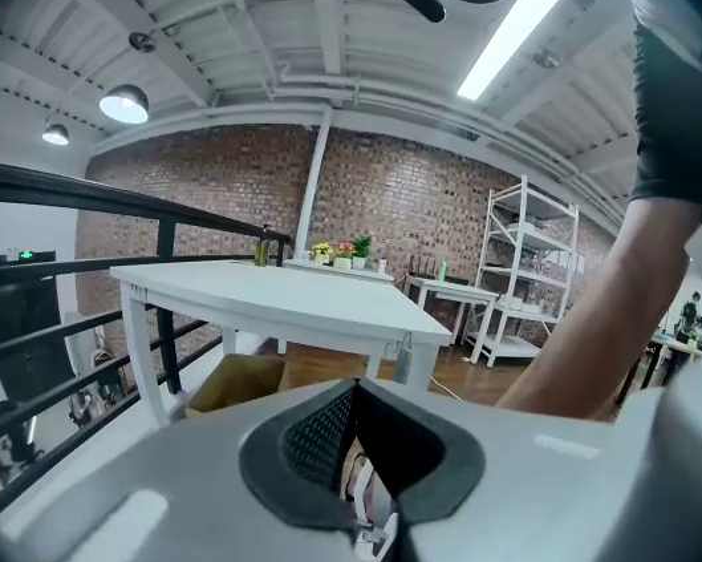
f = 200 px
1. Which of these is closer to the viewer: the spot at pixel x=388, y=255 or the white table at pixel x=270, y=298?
the white table at pixel x=270, y=298
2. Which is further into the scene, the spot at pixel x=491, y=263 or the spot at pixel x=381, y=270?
the spot at pixel x=491, y=263
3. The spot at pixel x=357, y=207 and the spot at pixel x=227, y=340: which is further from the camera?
the spot at pixel x=357, y=207
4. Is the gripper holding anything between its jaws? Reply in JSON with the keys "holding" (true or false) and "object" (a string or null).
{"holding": false, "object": null}
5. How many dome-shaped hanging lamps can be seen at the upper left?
Two lamps
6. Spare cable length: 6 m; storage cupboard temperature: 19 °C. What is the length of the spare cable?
The spare cable is 6 m long.
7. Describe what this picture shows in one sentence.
A wide-angle view from a gripper shows a room with a brick wall, white tables, a white shelving unit, a black railing and a person's arm on the right.
